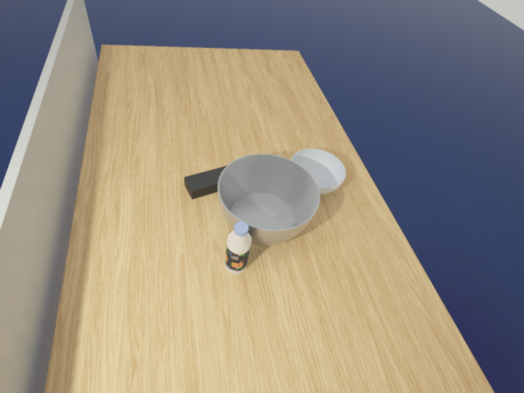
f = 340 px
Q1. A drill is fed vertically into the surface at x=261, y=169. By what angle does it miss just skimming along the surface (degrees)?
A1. Approx. 15 deg.

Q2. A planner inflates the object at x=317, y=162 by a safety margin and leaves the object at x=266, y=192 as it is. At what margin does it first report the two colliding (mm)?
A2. Approx. 21 millimetres.

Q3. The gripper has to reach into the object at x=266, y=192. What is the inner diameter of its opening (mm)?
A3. Approx. 250 millimetres.

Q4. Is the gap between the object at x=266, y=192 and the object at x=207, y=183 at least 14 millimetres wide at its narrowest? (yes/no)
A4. Yes.

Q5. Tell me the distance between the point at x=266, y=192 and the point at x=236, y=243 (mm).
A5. Approx. 295 millimetres.

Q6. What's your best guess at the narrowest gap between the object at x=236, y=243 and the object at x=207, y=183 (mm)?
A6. Approx. 205 millimetres.

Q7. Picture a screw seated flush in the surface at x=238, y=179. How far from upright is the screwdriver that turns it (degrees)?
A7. Approx. 71 deg.

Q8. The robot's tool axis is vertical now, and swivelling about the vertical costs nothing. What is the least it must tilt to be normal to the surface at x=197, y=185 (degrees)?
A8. Approx. 2 deg.

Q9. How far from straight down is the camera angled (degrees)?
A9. Approx. 42 deg.

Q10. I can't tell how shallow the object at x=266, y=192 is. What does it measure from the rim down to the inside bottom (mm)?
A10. Approx. 117 millimetres.

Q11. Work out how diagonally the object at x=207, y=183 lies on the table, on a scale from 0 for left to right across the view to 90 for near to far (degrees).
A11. Approx. 29 deg.

